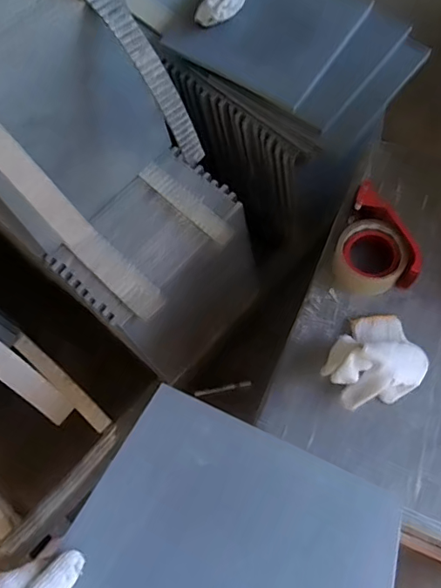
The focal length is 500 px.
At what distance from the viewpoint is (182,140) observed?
0.768 m

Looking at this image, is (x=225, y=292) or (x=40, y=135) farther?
(x=225, y=292)

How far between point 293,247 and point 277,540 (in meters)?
0.745

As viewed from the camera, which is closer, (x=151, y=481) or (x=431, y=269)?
(x=151, y=481)

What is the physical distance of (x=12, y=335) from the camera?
1.098m

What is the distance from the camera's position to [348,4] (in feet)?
3.263

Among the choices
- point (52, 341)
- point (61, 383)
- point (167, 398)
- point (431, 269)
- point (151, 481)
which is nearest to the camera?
point (151, 481)

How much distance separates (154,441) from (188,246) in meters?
0.410

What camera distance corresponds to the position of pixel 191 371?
1.089m

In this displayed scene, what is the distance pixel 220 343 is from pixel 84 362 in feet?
1.318

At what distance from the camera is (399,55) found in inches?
37.48

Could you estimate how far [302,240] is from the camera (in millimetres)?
1125

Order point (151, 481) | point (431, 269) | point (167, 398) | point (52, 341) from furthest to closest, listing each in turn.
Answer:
1. point (52, 341)
2. point (431, 269)
3. point (167, 398)
4. point (151, 481)

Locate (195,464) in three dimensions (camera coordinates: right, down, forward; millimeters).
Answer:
(-27, 184, 532)

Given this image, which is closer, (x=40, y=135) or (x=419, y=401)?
(x=419, y=401)

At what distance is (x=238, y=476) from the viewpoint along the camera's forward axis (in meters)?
0.536

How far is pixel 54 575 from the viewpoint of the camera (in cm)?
40.4

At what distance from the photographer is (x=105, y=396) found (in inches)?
50.70

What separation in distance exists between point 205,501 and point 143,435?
9.4 cm

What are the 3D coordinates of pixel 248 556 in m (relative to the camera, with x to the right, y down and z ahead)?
(0.028, 0.258, 0.482)

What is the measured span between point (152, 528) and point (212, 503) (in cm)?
6.7

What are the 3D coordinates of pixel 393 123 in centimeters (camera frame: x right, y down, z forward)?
(49.7, -49.0, 142.8)

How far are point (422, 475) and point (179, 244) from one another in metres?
0.519
